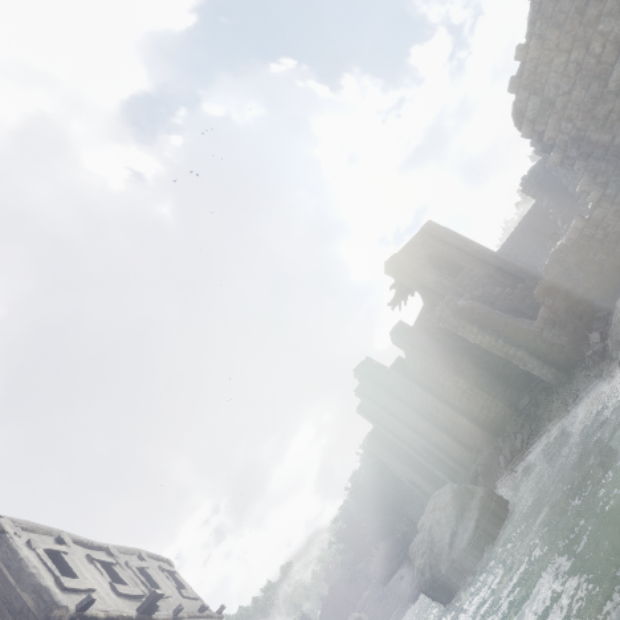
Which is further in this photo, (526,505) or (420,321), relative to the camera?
(420,321)

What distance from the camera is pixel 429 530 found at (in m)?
24.8

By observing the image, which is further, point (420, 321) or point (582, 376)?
point (420, 321)

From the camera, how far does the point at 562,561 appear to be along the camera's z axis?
36.6 feet

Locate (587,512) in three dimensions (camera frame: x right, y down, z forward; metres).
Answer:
(7.66, 5.51, 11.28)

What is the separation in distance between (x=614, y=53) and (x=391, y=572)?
69898mm

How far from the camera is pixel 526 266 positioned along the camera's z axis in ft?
97.4

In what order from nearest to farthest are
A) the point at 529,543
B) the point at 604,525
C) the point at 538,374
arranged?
1. the point at 604,525
2. the point at 529,543
3. the point at 538,374

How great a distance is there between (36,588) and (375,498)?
60550 mm

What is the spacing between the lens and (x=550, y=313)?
18222mm

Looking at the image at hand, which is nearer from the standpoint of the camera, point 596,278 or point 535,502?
point 596,278

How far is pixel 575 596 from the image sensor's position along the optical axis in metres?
9.26

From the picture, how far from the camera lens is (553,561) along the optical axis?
11833mm

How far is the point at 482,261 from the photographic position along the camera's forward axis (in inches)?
1212

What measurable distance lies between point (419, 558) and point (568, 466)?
14.8 meters

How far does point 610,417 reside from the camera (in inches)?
512

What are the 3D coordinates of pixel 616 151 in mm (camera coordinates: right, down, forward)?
(9623, -4969, 12205)

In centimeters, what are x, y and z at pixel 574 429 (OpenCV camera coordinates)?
(1045, 467, 1605)

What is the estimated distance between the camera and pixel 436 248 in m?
32.2

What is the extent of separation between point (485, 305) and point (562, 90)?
37.8ft

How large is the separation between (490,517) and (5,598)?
66.7 feet

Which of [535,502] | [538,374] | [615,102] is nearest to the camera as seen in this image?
[615,102]

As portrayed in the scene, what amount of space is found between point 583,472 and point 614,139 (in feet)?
34.5
